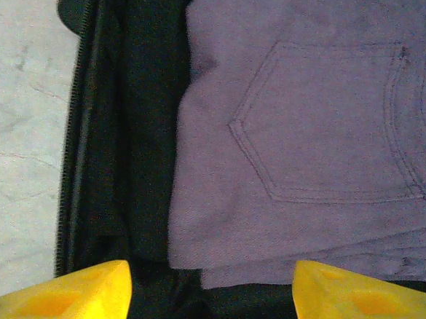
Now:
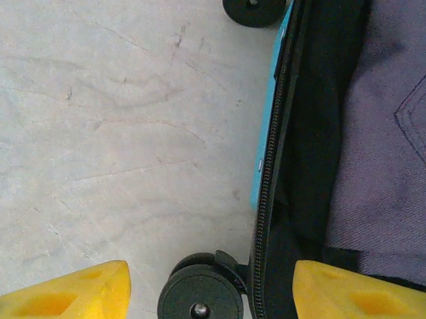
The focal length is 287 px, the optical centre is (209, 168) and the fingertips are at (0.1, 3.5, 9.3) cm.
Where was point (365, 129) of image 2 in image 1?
[198, 143]
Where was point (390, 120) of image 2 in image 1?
[223, 131]
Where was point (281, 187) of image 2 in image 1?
[114, 211]
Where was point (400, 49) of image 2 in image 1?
[217, 63]
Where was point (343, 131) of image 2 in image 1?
[176, 148]
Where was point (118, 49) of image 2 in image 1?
out of view
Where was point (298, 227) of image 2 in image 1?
[136, 254]
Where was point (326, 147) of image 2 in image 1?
[160, 167]
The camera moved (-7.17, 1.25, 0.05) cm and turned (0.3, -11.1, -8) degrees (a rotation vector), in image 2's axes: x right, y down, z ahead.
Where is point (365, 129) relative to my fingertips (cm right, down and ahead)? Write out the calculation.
In image 1: (198, 143)
Lens distortion: small
Corrected for the turn = (198, 143) rotated by (-0.3, 11.1, 8) degrees = (257, 147)
Shift in x = 257 - 365 = -108 px
Pixels from centre = 257 - 209 = 48 px
Depth = (focal length * move right - pixels from centre * move ahead) / shift = (287 * (-7.17) - 48 * 0.05) / (-108) = (-2057.79 - 2.4) / (-108) = -2060.19 / (-108) = 19.1 cm
Right of the camera = (x - centre x) * depth / focal length = (365 - 209) * 19.1 / 287 = 10.4 cm
Down from the camera = (y - centre y) * depth / focal length = (129 - 168) * 19.1 / 287 = -2.6 cm
Offset = (right, down, depth) - fingertips = (10.4, -2.6, 19.1) - (0.1, 3.5, 9.3) = (10.3, -6.1, 9.8) cm
Would closing now pinch that exact spot? no
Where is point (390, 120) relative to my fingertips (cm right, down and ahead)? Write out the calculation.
In image 1: (223, 131)
Lens distortion: small
Corrected for the turn = (223, 131) rotated by (-0.3, 11.1, 8) degrees = (285, 138)
Shift in x = 285 - 390 = -105 px
Pixels from centre = 285 - 209 = 76 px
Depth = (focal length * move right - pixels from centre * move ahead) / shift = (287 * (-7.17) - 76 * 0.05) / (-105) = (-2057.79 - 3.8) / (-105) = -2061.59 / (-105) = 19.6 cm
Right of the camera = (x - centre x) * depth / focal length = (390 - 209) * 19.6 / 287 = 12.4 cm
Down from the camera = (y - centre y) * depth / focal length = (120 - 168) * 19.6 / 287 = -3.3 cm
Offset = (right, down, depth) - fingertips = (12.4, -3.3, 19.6) - (0.1, 3.5, 9.3) = (12.3, -6.8, 10.3) cm
Would closing now pinch that exact spot? no
